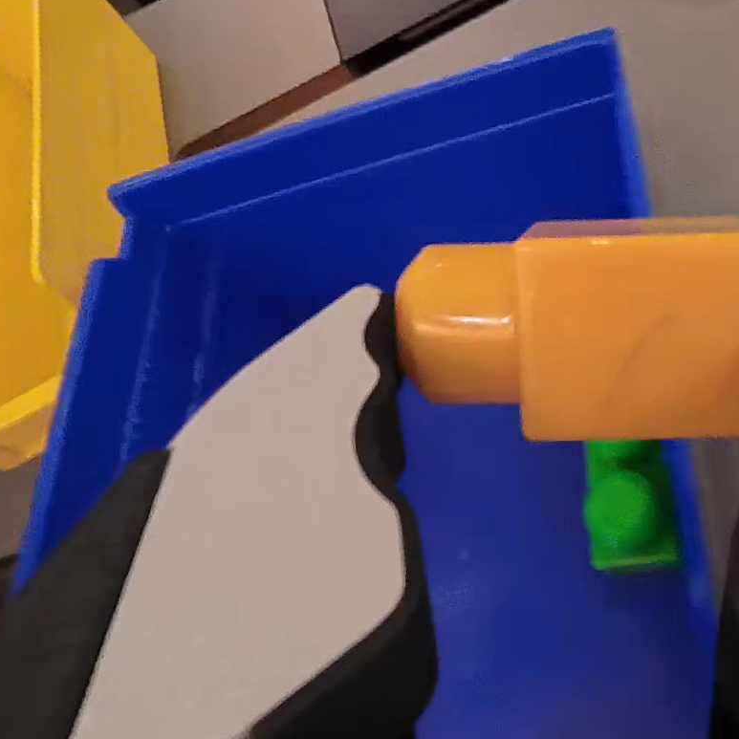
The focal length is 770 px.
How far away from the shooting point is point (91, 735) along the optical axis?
71mm

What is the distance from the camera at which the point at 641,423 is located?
0.112 meters

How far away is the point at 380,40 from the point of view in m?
0.471

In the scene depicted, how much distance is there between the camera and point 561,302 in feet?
0.359

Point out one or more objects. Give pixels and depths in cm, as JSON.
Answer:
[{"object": "green block", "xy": [625, 513], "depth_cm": 24.4}, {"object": "blue bin", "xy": [364, 156], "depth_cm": 31.4}, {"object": "orange block", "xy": [593, 330], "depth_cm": 10.9}]

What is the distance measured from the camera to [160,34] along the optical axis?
0.589 m

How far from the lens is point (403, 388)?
0.361 metres

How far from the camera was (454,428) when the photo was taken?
0.338 m

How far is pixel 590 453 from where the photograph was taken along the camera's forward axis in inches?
10.87
